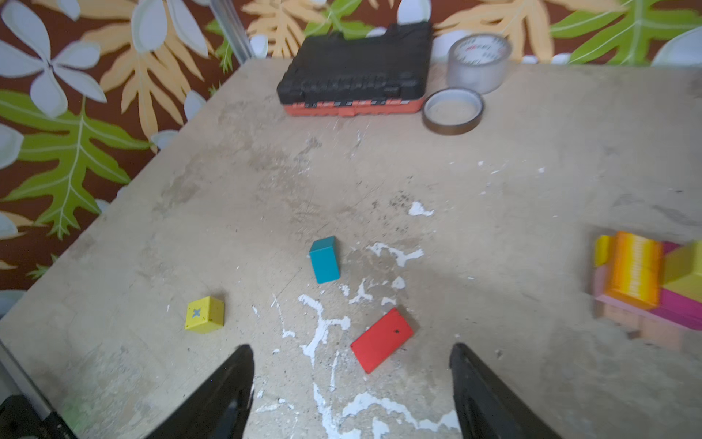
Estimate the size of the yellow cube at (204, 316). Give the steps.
Physical size ≈ 4.1 cm
Edges: (204, 333), (205, 297)
Apparent size = sqrt((205 - 204)^2 + (333 - 297)^2) = 36 px
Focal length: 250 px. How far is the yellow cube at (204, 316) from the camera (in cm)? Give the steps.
Depth = focal length * physical size / apparent size = 250 * 4.1 / 36 = 28.5 cm
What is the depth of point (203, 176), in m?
0.461
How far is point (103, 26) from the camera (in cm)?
45.2
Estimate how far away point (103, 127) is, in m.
0.481
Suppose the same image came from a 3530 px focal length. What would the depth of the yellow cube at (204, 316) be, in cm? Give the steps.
Depth = focal length * physical size / apparent size = 3530 * 4.1 / 36 = 402.0 cm
